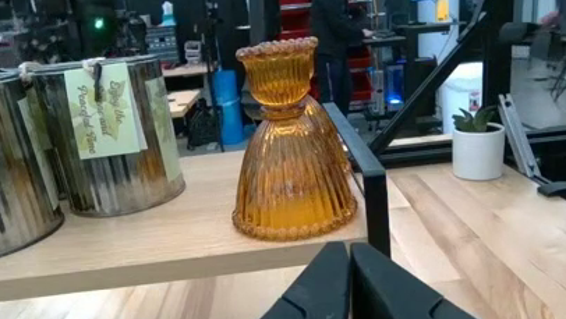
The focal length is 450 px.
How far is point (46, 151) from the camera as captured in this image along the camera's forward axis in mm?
276

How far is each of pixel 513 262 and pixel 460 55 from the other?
0.40 m

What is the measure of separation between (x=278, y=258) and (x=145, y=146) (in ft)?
0.38

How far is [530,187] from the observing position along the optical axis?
0.62 m

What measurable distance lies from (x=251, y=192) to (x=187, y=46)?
11.307 ft

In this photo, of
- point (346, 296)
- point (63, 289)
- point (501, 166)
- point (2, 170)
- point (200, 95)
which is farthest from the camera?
point (200, 95)

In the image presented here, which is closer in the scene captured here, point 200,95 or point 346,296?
point 346,296

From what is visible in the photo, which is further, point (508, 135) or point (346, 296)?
point (508, 135)

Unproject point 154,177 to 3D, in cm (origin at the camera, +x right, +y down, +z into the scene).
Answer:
(-8.1, 1.2, 28.9)

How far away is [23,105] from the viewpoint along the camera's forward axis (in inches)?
10.10

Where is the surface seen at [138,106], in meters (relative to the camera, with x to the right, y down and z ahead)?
(-0.086, -0.031, 0.277)

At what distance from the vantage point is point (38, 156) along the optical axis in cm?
26.5

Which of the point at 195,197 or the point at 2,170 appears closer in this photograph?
the point at 2,170

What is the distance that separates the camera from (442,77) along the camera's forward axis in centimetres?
73.1

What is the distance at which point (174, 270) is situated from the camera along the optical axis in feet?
0.70

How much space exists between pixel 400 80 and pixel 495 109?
279.1 centimetres

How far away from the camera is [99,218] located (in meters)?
0.28

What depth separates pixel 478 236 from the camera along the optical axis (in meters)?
0.50

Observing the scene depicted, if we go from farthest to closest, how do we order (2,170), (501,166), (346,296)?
1. (501,166)
2. (2,170)
3. (346,296)

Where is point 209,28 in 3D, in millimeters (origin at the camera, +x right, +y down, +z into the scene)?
(-533, -961, 3426)

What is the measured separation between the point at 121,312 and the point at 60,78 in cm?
28.1

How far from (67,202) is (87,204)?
0.099 ft

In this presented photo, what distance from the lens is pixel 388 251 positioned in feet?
0.69
